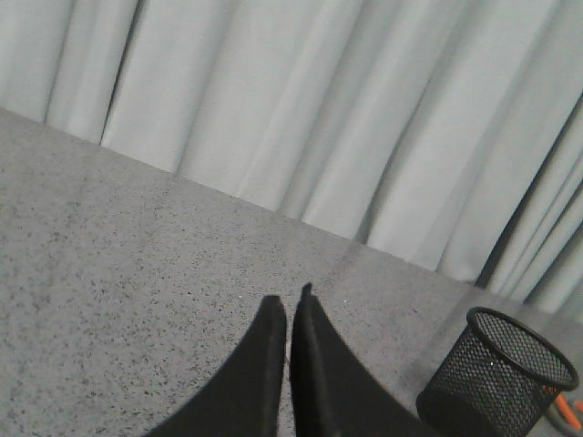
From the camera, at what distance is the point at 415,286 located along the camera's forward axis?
0.639 m

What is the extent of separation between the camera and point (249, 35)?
58.8 cm

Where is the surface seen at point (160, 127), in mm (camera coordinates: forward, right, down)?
(598, -174, -96)

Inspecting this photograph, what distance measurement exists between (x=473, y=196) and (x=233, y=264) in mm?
445

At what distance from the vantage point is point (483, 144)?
0.652 m

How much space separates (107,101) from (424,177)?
45.3 cm

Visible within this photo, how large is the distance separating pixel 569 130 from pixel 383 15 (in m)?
0.353

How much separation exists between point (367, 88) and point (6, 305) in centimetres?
47.6

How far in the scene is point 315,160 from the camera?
66.1 centimetres

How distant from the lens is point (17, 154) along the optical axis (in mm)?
486

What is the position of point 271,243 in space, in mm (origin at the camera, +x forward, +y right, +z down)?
(559, -26, 54)

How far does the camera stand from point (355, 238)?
71.5cm

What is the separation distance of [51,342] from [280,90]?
0.420m

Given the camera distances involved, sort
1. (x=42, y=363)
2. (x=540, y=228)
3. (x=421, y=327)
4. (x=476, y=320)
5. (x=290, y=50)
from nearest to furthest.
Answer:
1. (x=42, y=363)
2. (x=476, y=320)
3. (x=421, y=327)
4. (x=290, y=50)
5. (x=540, y=228)

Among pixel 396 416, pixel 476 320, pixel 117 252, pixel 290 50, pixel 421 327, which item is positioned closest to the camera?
pixel 396 416

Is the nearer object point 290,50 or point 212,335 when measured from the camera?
point 212,335

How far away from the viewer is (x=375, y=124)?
627 millimetres

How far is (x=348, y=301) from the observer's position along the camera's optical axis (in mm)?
512

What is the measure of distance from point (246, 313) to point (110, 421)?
0.162 m

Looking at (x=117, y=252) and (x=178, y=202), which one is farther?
(x=178, y=202)

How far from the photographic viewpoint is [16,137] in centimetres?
51.6

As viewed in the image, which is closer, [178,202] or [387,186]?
[178,202]

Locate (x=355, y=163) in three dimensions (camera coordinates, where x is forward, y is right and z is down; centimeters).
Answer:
(64.9, 9.2, -5.3)
